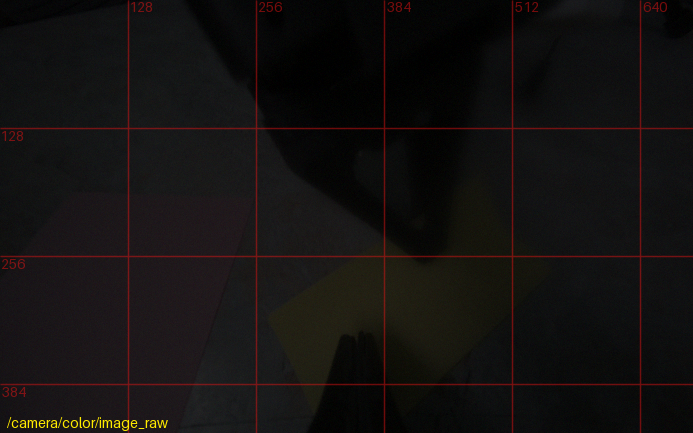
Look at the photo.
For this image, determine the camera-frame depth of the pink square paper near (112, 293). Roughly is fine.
12 cm from the camera.
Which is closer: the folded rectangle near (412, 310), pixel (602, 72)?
Closer: the folded rectangle near (412, 310)
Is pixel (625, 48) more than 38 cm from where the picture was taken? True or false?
False.
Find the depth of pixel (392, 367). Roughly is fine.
The depth is 10 cm.
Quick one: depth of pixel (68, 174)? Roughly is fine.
Its depth is about 17 cm.
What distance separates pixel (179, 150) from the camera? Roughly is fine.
That's 18 cm.
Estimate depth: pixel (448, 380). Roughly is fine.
About 10 cm from the camera.
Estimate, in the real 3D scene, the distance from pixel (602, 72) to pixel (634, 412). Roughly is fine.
I get 24 cm.
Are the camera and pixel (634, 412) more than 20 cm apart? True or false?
False.
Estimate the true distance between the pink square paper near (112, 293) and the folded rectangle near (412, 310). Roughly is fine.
My estimate is 15 cm.
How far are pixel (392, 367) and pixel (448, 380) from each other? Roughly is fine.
About 2 cm, straight-line.
